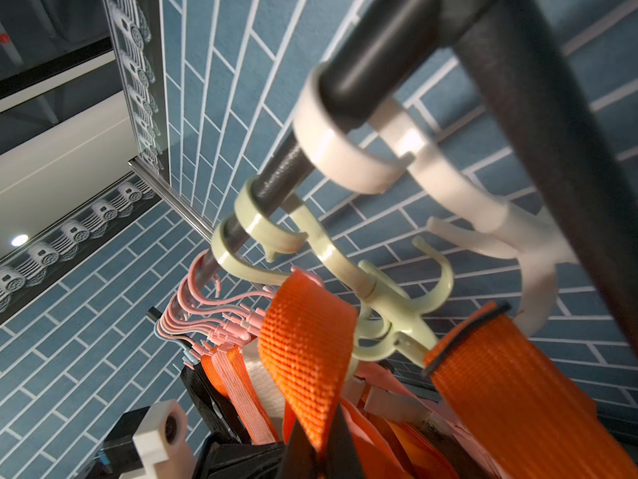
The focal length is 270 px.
Say how much deeper point 22,273 sits than point 605,32.
Approx. 443 millimeters

Of point 133,88 and point 494,436, which lies nearer to the camera?
Point 494,436

How much extra depth does point 547,248 have over point 323,368?
Approx. 31 millimeters

distance camera point 224,176
Approx. 544 millimeters

Not the pixel distance, the real one: how far is point 22,273 from point 133,88?
Approx. 492 millimeters

Give me the direct distance from point 323,368 to point 494,436.
Approx. 74 millimeters

